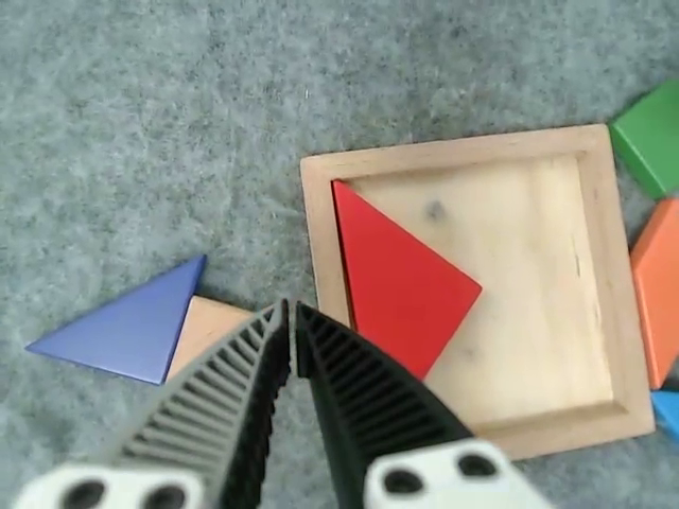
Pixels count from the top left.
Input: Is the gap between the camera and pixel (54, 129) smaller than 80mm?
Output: no
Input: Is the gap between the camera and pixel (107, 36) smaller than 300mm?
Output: yes
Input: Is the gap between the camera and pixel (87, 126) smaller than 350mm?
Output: yes
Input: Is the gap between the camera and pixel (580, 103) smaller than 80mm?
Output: no
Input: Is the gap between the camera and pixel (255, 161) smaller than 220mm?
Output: yes
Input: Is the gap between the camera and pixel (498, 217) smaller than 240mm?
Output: yes
